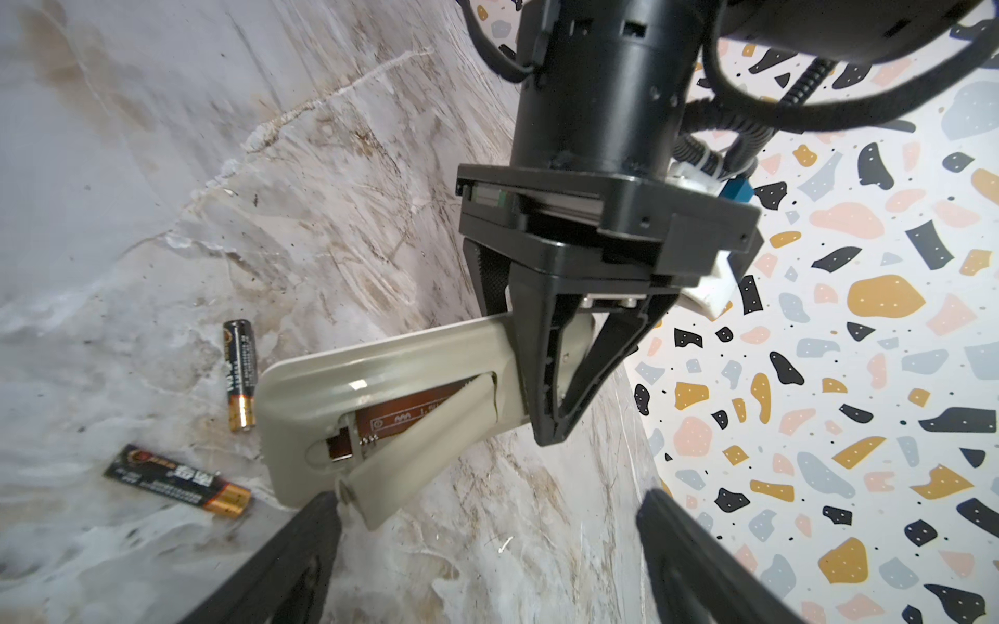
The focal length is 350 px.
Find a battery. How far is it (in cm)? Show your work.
Pixel: (237, 332)
Edges: (238, 319), (245, 429)
Size in pixels = sqrt((245 - 238)**2 + (429 - 319)**2) = 110 px
True size ~ 4.3 cm
Distance from the camera = focal length * true size / size in pixels = 350 * 4.3 / 110 = 13.7 cm
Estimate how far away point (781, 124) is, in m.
0.105
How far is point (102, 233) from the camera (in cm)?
13.3
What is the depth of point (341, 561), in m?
0.160
